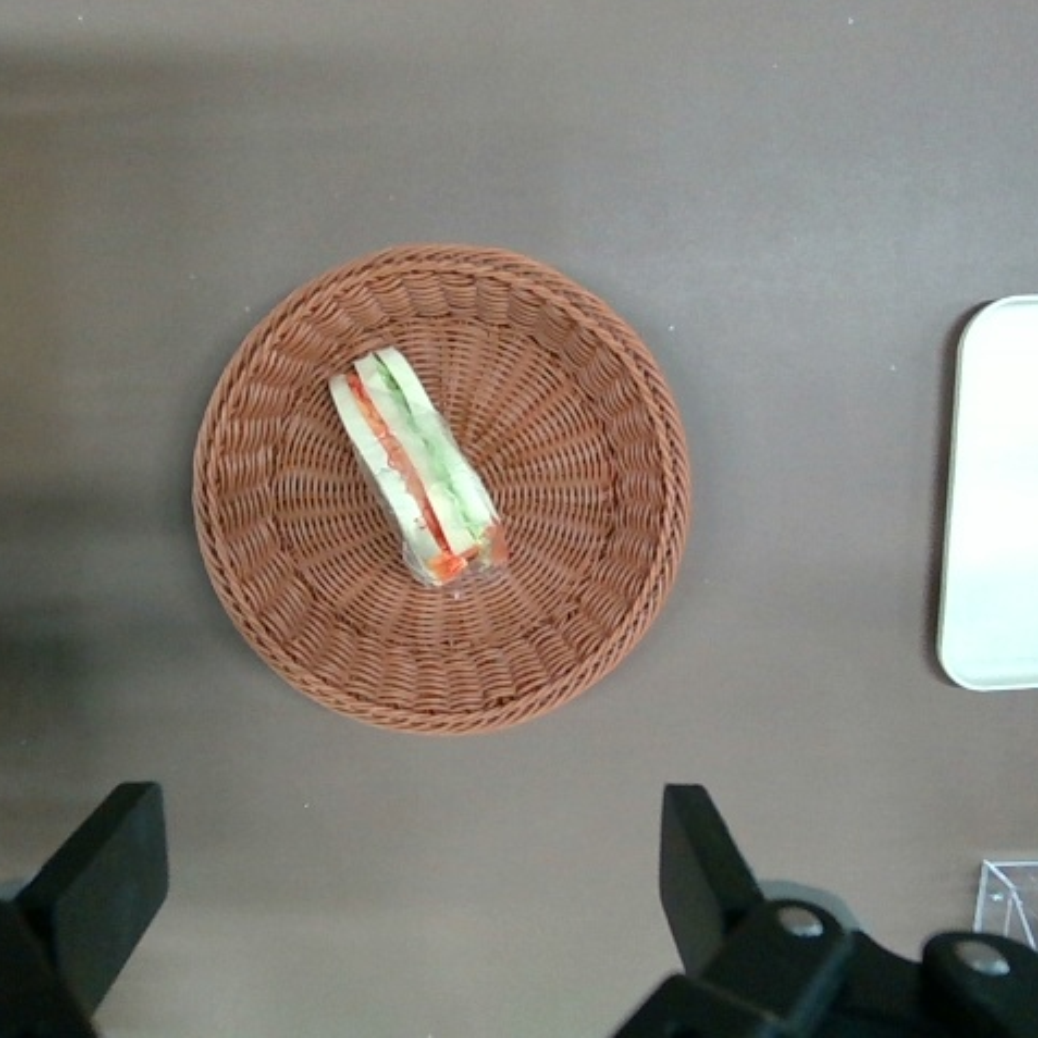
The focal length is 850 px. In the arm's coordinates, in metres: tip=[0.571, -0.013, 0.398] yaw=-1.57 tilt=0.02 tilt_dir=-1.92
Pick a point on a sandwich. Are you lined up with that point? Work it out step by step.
Sandwich: at (429, 488)
Where the gripper would land: (447, 537)
Error right in the picture ≈ -0.009 m
Error up in the picture ≈ 0.024 m
Picture right, in the arm's axes = (cos(yaw), sin(yaw)) = (cos(-1.57), sin(-1.57)) = (0.001, -1.000)
Picture up, in the arm's axes = (-sin(yaw), cos(yaw)) = (1.000, 0.001)
Move = error right * picture right + error up * picture up = -0.009 * (0.001, -1.000) + 0.024 * (1.000, 0.001) = (0.024, 0.009) m
Target = tip + move = (0.571, -0.013) + (0.024, 0.009) = (0.595, -0.004) m
Length of the move = sqrt(0.024^2 + 0.009^2) = 0.026 m
Lined up (within 0.02 m)? 0.026 >= 0.02, so no
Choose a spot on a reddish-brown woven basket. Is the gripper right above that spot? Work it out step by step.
Reddish-brown woven basket: at (551, 394)
Where the gripper would land: (447, 537)
Error right in the picture ≈ 0.065 m
Error up in the picture ≈ 0.070 m
Picture right, in the arm's axes = (cos(yaw), sin(yaw)) = (cos(-1.57), sin(-1.57)) = (0.001, -1.000)
Picture up, in the arm's axes = (-sin(yaw), cos(yaw)) = (1.000, 0.001)
Move = error right * picture right + error up * picture up = 0.065 * (0.001, -1.000) + 0.070 * (1.000, 0.001) = (0.070, -0.065) m
Target = tip + move = (0.571, -0.013) + (0.070, -0.065) = (0.641, -0.078) m
Length of the move = sqrt(0.070^2 + (-0.065)^2) = 0.096 m
Lined up (within 0.02 m)? 0.096 >= 0.02, so no
